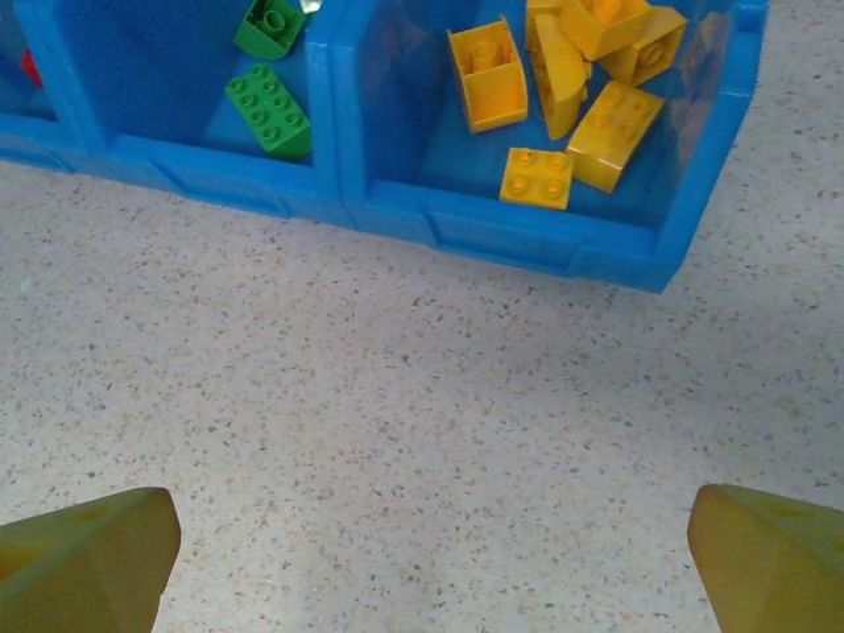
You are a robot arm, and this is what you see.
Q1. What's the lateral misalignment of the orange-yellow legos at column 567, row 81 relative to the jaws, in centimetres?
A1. Right by 7.3 cm

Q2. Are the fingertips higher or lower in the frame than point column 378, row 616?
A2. Higher

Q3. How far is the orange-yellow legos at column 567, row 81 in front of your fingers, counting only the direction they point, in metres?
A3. 0.231 m

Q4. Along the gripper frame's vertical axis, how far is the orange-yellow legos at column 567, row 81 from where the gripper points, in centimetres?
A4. Up by 6.6 cm

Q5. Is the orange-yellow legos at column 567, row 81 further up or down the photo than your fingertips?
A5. Up

